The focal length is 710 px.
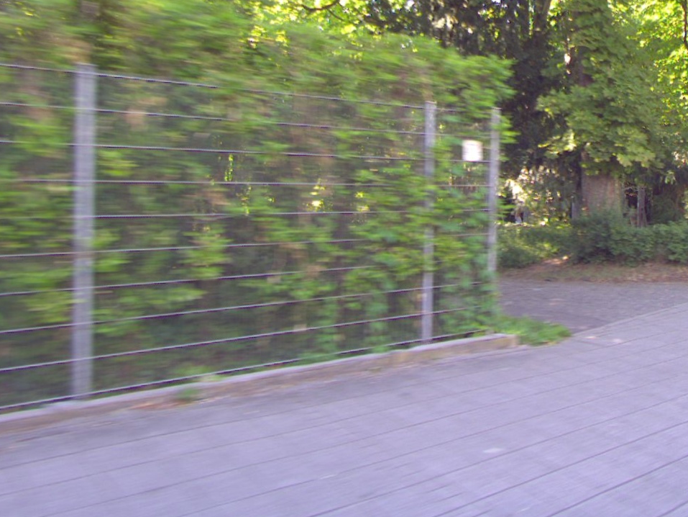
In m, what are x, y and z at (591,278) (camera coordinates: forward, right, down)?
(11.99, 4.30, 0.36)

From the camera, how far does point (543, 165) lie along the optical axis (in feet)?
51.0

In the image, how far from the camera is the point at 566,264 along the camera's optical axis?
13.3 m

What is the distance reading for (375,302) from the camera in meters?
7.50

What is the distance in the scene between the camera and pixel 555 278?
12635mm

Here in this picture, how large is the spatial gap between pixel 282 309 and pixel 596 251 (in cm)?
663

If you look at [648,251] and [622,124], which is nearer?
[648,251]

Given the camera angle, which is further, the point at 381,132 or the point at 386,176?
the point at 386,176

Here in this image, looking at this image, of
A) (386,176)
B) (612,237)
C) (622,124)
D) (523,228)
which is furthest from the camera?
(523,228)

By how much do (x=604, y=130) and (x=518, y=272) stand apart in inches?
127

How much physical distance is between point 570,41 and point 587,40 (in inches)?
13.6

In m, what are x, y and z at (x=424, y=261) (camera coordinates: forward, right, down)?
(5.69, 0.66, 0.03)

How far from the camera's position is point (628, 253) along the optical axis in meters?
12.2

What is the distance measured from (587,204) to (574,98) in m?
2.45

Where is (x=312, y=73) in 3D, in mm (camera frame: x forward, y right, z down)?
(5471, -231, -1357)

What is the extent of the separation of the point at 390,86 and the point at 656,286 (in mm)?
5725

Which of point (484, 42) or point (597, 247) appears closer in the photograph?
point (597, 247)

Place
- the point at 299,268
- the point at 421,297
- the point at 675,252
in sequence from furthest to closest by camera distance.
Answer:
the point at 675,252 > the point at 421,297 > the point at 299,268

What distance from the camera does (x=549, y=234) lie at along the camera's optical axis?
14515 mm

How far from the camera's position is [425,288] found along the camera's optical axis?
20.7 ft

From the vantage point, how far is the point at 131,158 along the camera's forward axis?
5.10 m

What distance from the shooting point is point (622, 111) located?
43.3 ft

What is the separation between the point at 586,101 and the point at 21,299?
458 inches
